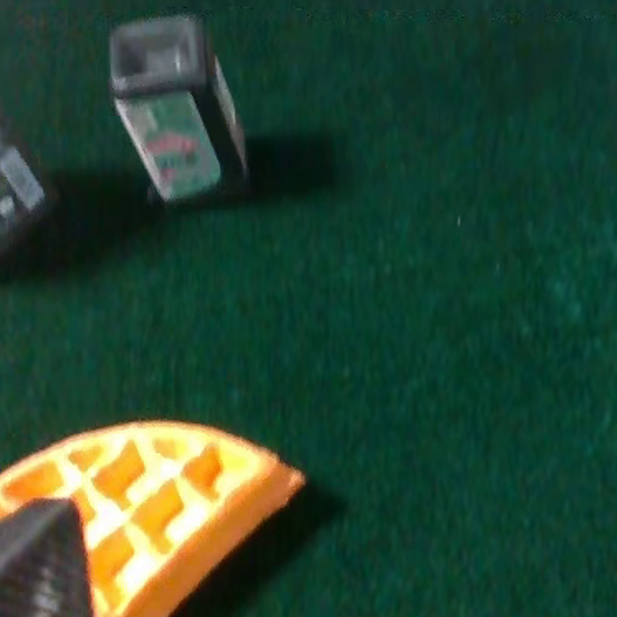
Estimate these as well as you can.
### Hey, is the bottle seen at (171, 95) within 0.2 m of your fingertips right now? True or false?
false

